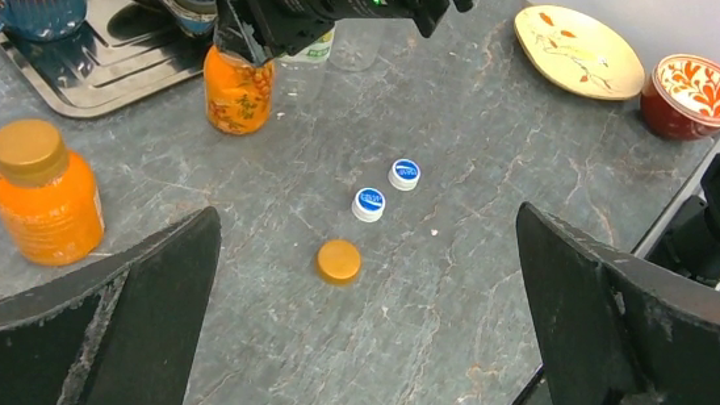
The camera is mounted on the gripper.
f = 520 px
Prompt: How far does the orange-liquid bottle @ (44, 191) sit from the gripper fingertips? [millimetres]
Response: ~286mm

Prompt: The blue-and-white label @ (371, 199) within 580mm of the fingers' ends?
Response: yes

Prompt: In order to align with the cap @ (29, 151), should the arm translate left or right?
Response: left

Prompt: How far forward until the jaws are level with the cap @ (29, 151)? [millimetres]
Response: ~126mm

